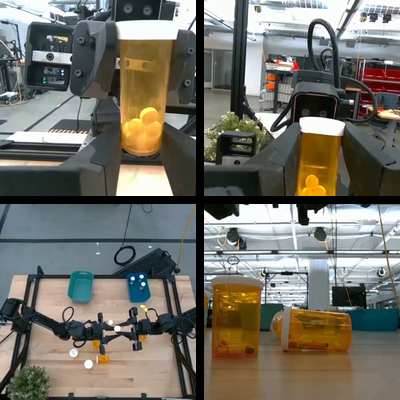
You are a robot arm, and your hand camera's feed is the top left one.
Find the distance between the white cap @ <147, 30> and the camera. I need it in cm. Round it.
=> 7 cm
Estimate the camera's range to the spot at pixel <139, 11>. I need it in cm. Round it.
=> 16 cm
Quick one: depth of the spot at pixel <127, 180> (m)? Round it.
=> 0.43 m
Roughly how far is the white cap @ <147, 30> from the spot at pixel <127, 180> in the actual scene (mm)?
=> 431 mm
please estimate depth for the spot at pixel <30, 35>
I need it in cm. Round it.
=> 16 cm
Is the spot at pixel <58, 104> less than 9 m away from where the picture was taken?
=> yes
